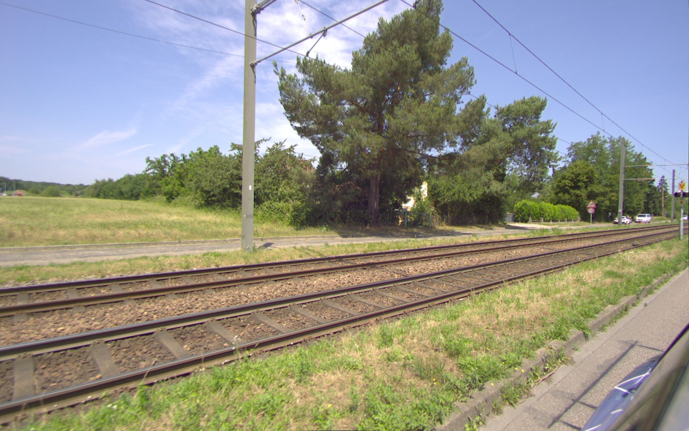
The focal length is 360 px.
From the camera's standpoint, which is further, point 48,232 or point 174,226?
point 174,226

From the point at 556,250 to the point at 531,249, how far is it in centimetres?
184

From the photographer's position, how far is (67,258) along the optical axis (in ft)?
34.9

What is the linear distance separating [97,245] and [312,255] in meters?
8.54

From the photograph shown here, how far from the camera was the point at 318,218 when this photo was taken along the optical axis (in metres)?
27.5

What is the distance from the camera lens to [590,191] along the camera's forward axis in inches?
2307

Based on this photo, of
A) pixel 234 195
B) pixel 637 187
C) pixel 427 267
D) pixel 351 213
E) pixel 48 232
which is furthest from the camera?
pixel 637 187

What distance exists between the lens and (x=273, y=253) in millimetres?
11840

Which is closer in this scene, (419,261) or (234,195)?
(419,261)

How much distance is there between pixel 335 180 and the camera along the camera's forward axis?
29554mm

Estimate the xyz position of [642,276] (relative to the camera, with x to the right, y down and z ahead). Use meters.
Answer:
(6.30, 1.29, 7.42)

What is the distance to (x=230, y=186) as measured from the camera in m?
36.0

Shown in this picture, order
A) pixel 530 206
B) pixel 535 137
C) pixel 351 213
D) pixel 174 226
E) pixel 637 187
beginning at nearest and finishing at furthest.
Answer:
pixel 174 226, pixel 351 213, pixel 535 137, pixel 530 206, pixel 637 187

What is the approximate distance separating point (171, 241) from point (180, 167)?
5016 cm

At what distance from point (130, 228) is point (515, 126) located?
109 feet

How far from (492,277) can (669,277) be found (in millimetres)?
3744

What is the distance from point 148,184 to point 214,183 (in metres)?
48.3

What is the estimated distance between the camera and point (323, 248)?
44.0 ft

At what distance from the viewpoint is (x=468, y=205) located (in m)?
34.4

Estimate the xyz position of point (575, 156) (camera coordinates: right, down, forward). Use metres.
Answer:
(47.17, -10.50, 71.26)

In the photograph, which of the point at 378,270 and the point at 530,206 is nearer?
the point at 378,270

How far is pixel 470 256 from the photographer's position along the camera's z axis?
13.2m

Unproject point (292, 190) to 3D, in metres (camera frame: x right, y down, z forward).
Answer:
(-4.51, -1.89, 34.00)
